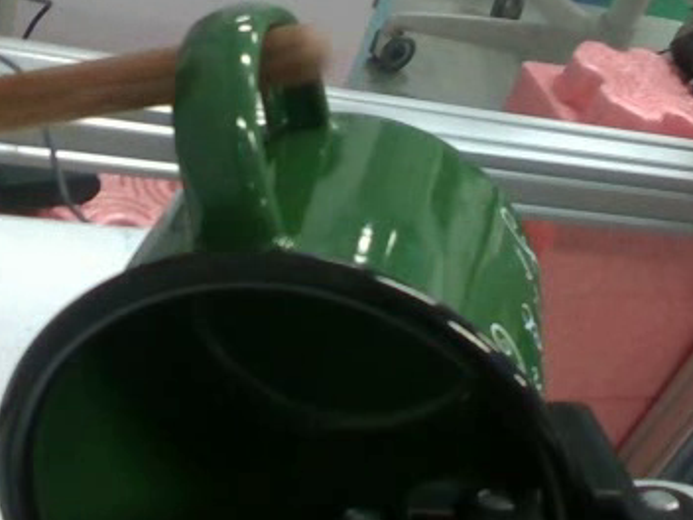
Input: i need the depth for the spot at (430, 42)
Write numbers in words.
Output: two hundred twenty-three centimetres
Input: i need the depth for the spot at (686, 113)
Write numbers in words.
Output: one hundred nine centimetres
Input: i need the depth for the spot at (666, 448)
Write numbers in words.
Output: one hundred thirty-five centimetres
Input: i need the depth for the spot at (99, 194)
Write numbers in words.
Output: ninety-five centimetres
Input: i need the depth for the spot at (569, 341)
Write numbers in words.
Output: one hundred twenty-three centimetres
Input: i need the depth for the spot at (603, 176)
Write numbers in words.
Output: ninety-seven centimetres
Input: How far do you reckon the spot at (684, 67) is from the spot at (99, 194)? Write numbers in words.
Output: fifty-six centimetres
